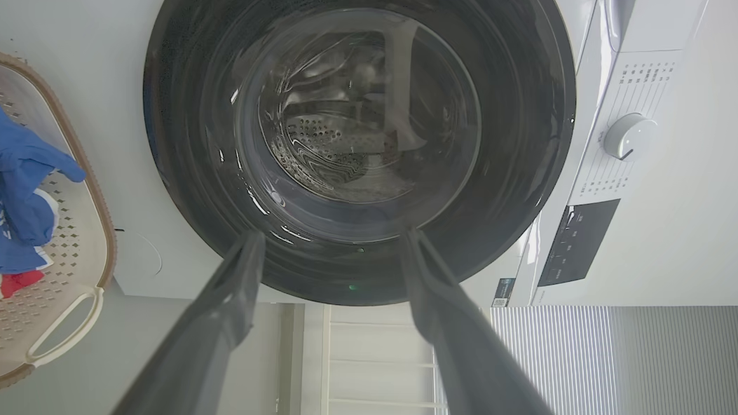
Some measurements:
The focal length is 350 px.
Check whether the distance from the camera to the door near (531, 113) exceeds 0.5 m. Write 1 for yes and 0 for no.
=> 0
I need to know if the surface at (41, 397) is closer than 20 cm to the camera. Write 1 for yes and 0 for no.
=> 0
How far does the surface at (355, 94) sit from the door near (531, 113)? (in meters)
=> ~0.211 m.
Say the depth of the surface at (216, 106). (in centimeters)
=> ~40.2 cm.
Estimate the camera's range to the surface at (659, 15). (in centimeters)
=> ~37.6 cm.
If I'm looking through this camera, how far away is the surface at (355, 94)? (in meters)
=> ~0.451 m.
